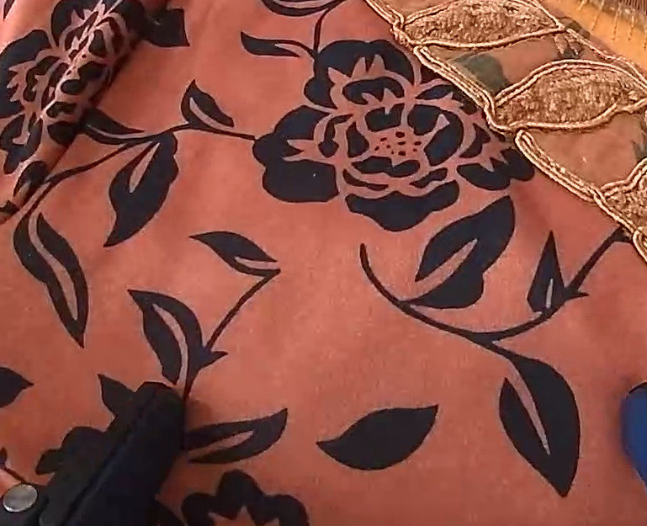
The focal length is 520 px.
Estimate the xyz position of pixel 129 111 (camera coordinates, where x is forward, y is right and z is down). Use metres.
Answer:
(0.160, -0.066, -0.049)

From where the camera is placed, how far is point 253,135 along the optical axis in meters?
0.150

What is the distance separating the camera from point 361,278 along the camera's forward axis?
127mm

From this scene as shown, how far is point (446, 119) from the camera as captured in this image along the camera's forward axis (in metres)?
0.143

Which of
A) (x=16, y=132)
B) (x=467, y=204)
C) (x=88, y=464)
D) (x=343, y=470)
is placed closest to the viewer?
(x=88, y=464)

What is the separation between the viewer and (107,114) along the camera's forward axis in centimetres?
16.0

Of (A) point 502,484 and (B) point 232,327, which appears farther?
(B) point 232,327

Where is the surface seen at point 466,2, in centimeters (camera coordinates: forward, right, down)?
(16.4, 4.9, -9.4)

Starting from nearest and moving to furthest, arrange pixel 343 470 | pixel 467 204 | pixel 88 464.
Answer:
pixel 88 464, pixel 343 470, pixel 467 204

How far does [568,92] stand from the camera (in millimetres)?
142

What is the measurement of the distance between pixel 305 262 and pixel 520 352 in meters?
0.057

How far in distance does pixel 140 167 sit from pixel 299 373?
0.263 feet

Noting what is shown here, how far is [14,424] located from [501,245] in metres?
0.139

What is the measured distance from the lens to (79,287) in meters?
0.135

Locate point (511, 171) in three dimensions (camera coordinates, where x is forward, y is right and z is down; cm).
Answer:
(13.4, 5.1, -2.5)

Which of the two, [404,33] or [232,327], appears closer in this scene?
[232,327]

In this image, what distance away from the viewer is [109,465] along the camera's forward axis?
0.086 m

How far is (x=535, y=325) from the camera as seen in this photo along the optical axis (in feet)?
0.382

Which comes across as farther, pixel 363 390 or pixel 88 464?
pixel 363 390

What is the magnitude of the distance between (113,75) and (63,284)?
77 mm

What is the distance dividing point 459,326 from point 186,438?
7.0 centimetres

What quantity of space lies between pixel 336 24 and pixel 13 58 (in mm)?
123

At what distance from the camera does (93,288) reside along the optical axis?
13.4 cm
